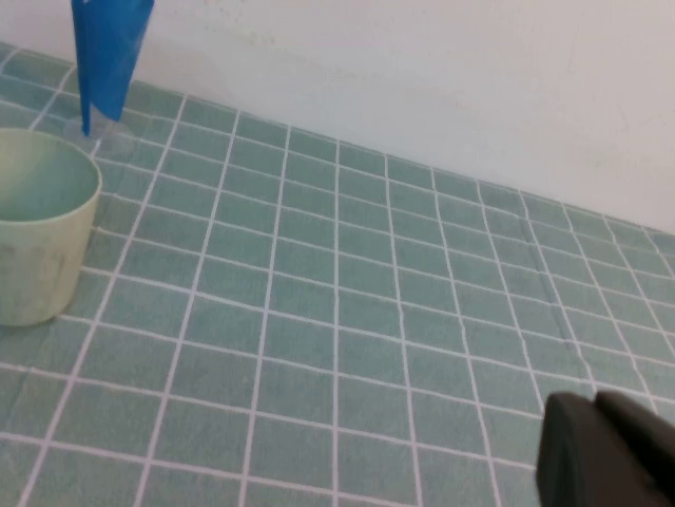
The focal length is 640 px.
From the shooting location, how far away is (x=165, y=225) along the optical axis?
0.432m

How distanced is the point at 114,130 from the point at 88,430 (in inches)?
9.88

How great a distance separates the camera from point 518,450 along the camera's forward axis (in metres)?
0.393

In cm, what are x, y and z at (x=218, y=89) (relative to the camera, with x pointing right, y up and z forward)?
(-9.7, 15.2, 56.0)

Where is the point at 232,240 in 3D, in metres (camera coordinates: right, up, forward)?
(-0.068, 0.016, 0.444)

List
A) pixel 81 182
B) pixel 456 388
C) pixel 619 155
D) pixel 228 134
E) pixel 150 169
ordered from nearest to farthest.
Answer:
pixel 81 182, pixel 456 388, pixel 150 169, pixel 228 134, pixel 619 155

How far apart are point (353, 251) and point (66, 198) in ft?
0.690

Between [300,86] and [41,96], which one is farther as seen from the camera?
[300,86]

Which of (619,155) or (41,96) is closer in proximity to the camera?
(41,96)

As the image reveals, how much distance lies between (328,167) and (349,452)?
276mm

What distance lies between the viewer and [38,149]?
1.106ft

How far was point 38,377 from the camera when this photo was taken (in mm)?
322

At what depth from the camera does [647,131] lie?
598 millimetres

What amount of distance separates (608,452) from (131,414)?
277 mm

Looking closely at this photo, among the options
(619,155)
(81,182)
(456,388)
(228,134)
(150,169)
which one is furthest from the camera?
(619,155)

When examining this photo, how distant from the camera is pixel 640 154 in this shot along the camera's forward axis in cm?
61.5

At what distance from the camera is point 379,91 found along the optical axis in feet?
1.852

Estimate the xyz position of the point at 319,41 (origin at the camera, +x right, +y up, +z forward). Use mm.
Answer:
(-9, 184, 534)

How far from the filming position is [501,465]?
0.380 meters

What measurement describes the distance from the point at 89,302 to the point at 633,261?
0.490 metres

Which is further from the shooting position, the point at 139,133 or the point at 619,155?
the point at 619,155

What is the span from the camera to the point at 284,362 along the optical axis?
38.0 centimetres

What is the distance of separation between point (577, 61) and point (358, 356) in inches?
13.27
